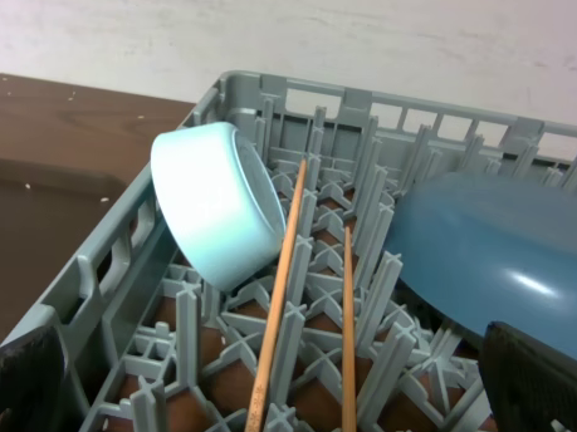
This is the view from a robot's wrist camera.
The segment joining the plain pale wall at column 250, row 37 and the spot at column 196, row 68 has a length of 9.1 cm.
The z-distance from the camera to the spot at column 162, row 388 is 15.9 cm.
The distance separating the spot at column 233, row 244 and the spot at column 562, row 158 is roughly 43.2 cm.
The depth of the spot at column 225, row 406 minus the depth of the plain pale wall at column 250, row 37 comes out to -30.7 cm.
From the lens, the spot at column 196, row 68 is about 57.8 cm away.
